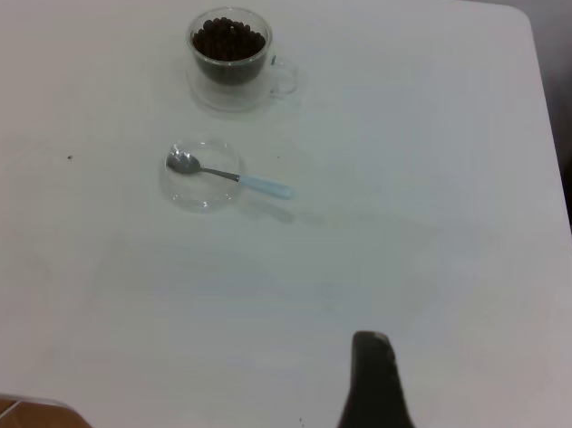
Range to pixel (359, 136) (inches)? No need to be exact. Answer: About 24 in from the camera.
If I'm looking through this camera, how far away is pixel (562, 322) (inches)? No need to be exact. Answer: Approximately 20 in.
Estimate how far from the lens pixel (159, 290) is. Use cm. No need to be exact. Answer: 50 cm.
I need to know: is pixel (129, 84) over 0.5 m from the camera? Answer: yes
